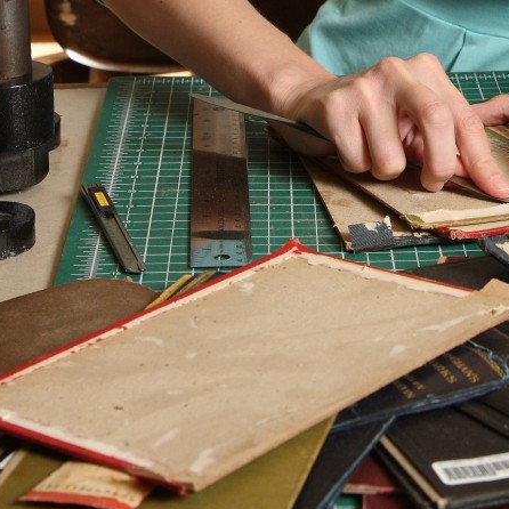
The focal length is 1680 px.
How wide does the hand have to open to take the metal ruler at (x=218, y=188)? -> I'd say 3.3 centimeters.
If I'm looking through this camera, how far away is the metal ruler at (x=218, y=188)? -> Looks like 99.9 centimeters.
